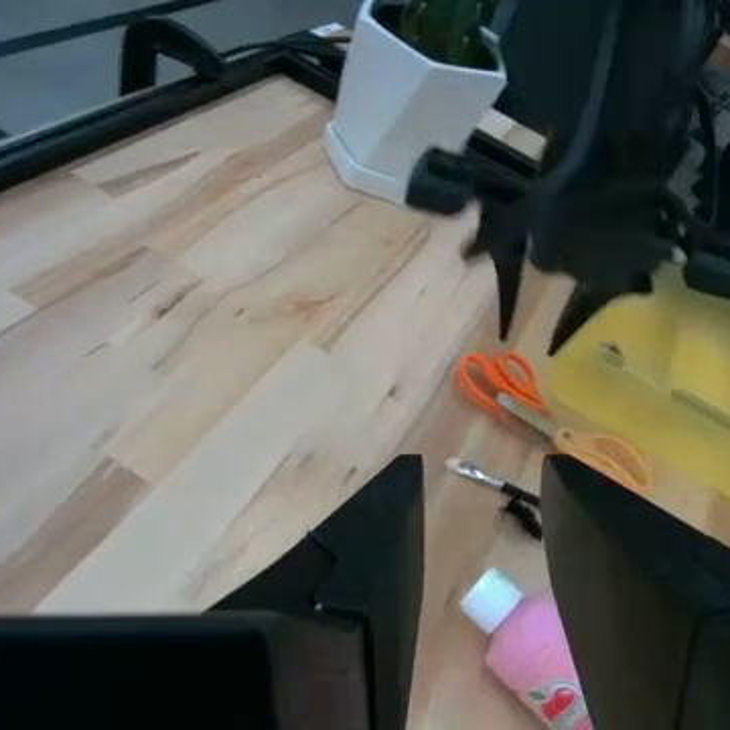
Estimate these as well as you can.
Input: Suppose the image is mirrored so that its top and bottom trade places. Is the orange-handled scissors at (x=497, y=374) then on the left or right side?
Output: right
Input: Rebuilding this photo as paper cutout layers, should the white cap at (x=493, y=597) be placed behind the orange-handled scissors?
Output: no
